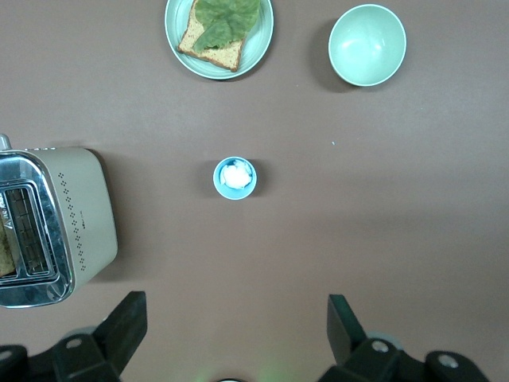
Prompt: For the toaster and the sky-blue cup at [232, 194], whose distance to the camera is larger?
Response: The sky-blue cup.

Prompt: Not the length, the width: how wide is the sky-blue cup at [232, 194]?
Response: About 81 mm.

Prompt: From the toaster at [57, 224], how far is the sky-blue cup at [232, 194]?
Response: About 289 mm.

